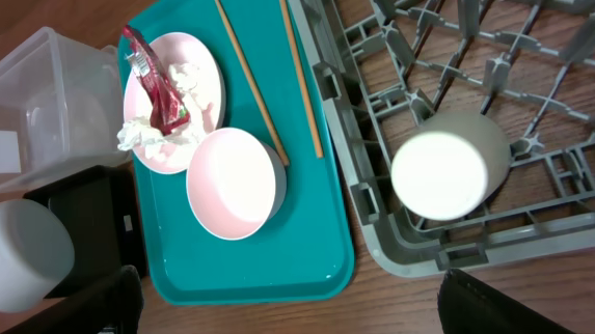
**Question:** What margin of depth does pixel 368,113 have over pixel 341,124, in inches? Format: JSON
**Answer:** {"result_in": 3.0}

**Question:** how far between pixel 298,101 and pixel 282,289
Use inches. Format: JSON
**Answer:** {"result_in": 8.5}

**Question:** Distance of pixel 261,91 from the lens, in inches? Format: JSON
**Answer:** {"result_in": 15.7}

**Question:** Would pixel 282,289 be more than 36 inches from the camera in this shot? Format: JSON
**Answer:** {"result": false}

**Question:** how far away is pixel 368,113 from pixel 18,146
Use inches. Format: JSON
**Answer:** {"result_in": 26.6}

